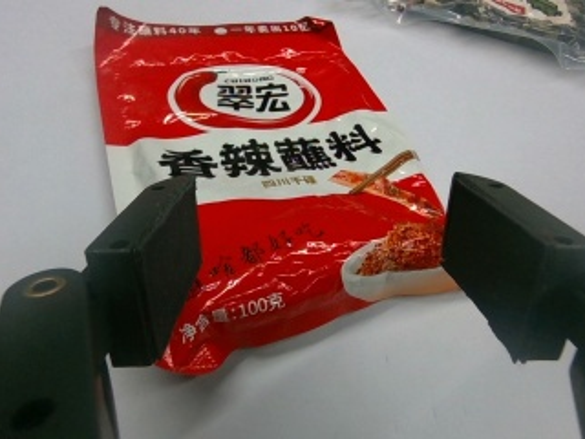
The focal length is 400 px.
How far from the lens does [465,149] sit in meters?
0.225

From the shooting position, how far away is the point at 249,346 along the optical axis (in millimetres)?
142

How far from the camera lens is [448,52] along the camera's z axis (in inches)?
11.22

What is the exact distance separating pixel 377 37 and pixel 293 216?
7.62 inches

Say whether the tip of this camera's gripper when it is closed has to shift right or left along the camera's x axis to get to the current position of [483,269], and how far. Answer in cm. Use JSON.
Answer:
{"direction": "right", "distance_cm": 3.8}

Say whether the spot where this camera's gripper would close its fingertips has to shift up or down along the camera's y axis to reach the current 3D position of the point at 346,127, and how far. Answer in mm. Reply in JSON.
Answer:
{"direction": "up", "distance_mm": 46}

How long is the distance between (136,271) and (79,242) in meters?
0.107

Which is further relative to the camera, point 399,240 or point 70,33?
point 70,33

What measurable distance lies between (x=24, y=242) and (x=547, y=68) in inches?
13.50

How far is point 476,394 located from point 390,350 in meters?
0.034

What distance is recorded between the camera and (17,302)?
6.8 cm

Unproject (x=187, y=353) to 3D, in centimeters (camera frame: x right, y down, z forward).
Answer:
(-3.3, 4.2, 12.5)

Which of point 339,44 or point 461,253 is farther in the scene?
point 339,44

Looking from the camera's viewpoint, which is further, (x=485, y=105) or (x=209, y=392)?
(x=485, y=105)

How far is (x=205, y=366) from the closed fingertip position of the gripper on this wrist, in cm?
6.5

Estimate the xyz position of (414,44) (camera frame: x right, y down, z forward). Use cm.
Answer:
(8.8, -12.7, 28.5)

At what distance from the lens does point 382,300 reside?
163 mm

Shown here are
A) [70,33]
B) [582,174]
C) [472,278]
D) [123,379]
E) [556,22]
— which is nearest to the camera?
[472,278]

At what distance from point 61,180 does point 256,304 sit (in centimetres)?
11.5

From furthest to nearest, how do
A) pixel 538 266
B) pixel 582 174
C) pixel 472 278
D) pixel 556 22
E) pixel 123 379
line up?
pixel 556 22
pixel 582 174
pixel 123 379
pixel 472 278
pixel 538 266

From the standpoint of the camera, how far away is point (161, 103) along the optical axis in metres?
0.211

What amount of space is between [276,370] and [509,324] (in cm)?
8.4

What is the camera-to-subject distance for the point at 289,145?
204mm

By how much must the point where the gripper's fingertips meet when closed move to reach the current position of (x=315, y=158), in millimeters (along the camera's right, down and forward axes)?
(5, -26, 92)

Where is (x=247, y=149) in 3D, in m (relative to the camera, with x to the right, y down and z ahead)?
(-0.022, -0.035, 0.195)

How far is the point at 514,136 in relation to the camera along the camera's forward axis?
0.775ft

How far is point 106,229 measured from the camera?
0.082m
